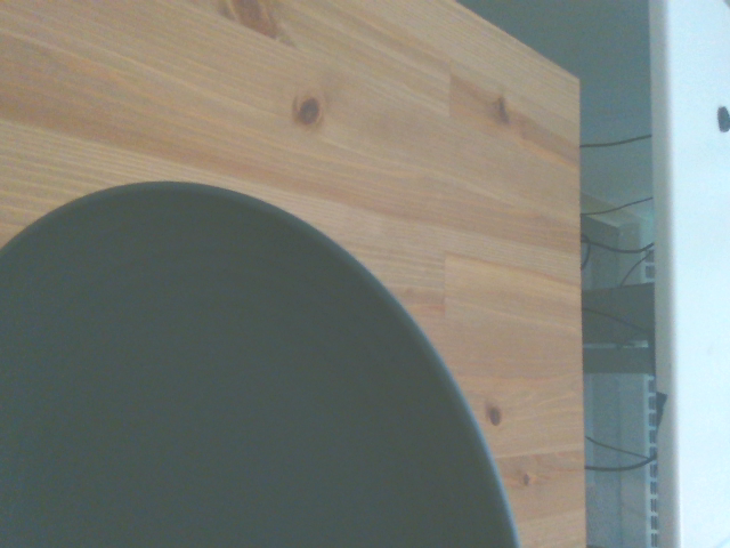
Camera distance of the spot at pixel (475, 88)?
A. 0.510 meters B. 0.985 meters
A
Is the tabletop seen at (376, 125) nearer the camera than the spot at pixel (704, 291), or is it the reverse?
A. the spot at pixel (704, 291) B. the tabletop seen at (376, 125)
B
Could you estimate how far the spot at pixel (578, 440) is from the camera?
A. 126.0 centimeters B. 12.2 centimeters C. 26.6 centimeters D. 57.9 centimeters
D
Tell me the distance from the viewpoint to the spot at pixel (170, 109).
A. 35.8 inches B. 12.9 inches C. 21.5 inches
B
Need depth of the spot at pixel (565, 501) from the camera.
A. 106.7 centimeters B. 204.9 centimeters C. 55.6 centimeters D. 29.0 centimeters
C
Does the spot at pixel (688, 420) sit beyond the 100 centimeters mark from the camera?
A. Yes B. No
B
